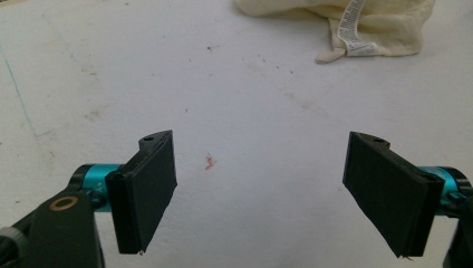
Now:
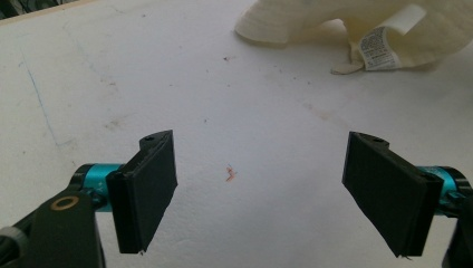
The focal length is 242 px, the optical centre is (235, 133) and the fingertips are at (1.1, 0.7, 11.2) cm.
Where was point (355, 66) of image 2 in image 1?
[337, 53]
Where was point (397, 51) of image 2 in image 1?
[375, 41]
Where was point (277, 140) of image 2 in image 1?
[257, 129]
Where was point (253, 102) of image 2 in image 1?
[235, 91]
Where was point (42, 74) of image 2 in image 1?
[21, 63]
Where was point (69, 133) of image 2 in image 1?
[48, 124]
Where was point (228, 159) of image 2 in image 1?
[207, 148]
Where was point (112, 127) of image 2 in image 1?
[92, 118]
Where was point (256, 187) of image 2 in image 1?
[234, 175]
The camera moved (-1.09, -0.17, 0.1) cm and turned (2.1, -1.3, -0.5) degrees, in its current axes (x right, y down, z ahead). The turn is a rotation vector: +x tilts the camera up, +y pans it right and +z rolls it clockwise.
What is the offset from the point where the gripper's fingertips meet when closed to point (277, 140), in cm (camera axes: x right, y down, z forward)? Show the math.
In image 1: (257, 129)
Lens distortion: small
With the camera's turn undone = (257, 129) rotated by (-2.1, 1.3, 0.5) degrees = (263, 138)
Parallax in x = 263 - 277 = -14 px
Pixels from centre = 263 - 235 = 28 px
Depth = (focal length * move right - pixels from centre * move ahead) / parallax = (242 * (-1.09) - 28 * 0.1) / (-14) = (-263.78 - 2.8) / (-14) = -266.58 / (-14) = 19.0 cm
Right of the camera = (x - centre x) * depth / focal length = (277 - 235) * 19.0 / 242 = 3.3 cm
Down from the camera = (y - centre y) * depth / focal length = (140 - 133) * 19.0 / 242 = 0.5 cm
Offset = (right, down, depth) - fingertips = (3.3, 0.5, 19.0) - (1.1, 0.7, 11.2) = (2.2, -0.2, 7.8) cm
Is that point where the fingertips would close? no
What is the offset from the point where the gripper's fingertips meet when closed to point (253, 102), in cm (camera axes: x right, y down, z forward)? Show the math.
In image 1: (235, 91)
Lens distortion: small
With the camera's turn undone = (235, 91) rotated by (-2.1, 1.3, 0.5) degrees = (241, 100)
Parallax in x = 241 - 253 = -12 px
Pixels from centre = 241 - 235 = 6 px
Depth = (focal length * move right - pixels from centre * move ahead) / parallax = (242 * (-1.09) - 6 * 0.1) / (-12) = (-263.78 - 0.6) / (-12) = -264.38 / (-12) = 22.0 cm
Right of the camera = (x - centre x) * depth / focal length = (253 - 235) * 22.0 / 242 = 1.6 cm
Down from the camera = (y - centre y) * depth / focal length = (102 - 133) * 22.0 / 242 = -2.8 cm
Offset = (right, down, depth) - fingertips = (1.6, -2.8, 22.0) - (1.1, 0.7, 11.2) = (0.5, -3.5, 10.8) cm
Is that point where the fingertips would close? no
